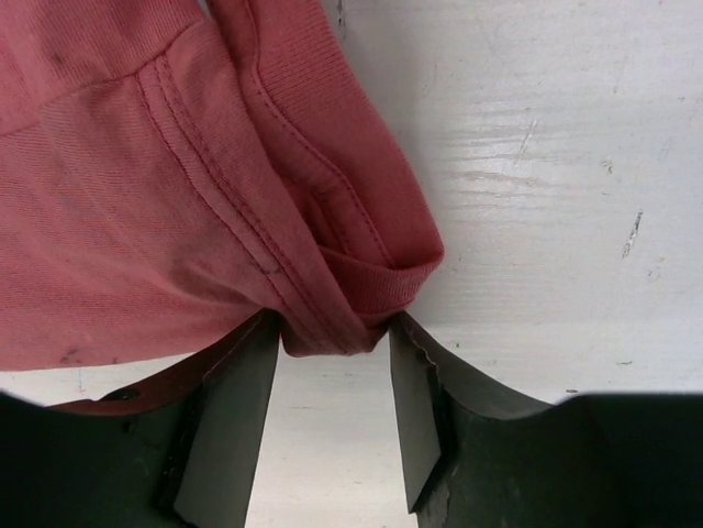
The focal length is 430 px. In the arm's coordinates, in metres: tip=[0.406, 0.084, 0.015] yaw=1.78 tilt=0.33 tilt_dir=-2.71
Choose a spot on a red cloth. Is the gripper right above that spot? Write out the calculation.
Red cloth: at (203, 173)
Spot straight below the gripper: (333, 318)
Gap right in the picture ≈ -0.031 m
Gap up in the picture ≈ 0.055 m
Picture right, in the arm's axes = (cos(yaw), sin(yaw)) = (cos(1.78), sin(1.78)) = (-0.208, 0.978)
Picture up, in the arm's axes = (-sin(yaw), cos(yaw)) = (-0.978, -0.208)
Move = gap right × picture right + gap up × picture up = -0.031 × (-0.208, 0.978) + 0.055 × (-0.978, -0.208) = (-0.047, -0.042) m
Goal = tip + move = (0.406, 0.084) + (-0.047, -0.042) = (0.359, 0.042) m
Distance to move = √((-0.047)² + (-0.042)²) = 0.063 m
Lined up (within 0.02 m)? 0.063 ≥ 0.02, so no
